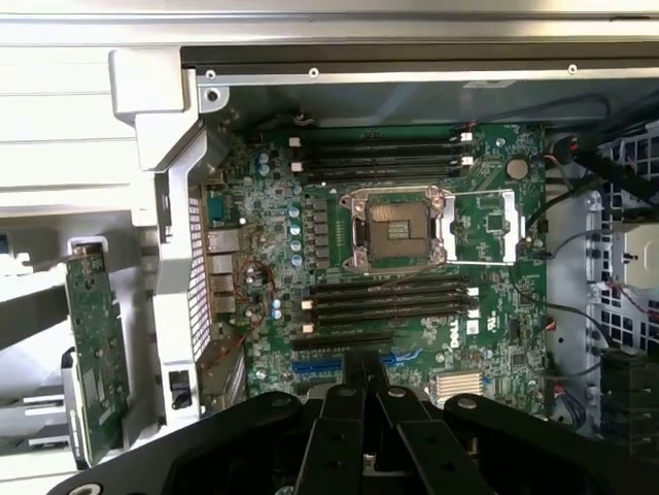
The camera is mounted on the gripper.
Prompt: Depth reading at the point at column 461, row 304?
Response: 14.6 inches

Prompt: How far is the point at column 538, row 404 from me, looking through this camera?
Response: 15.4 inches

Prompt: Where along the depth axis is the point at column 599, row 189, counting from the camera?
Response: 15.0 inches

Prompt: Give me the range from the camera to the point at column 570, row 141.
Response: 13.3 inches

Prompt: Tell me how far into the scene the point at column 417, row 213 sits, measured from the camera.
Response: 14.2 inches

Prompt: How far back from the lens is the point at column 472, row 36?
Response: 14.6 inches

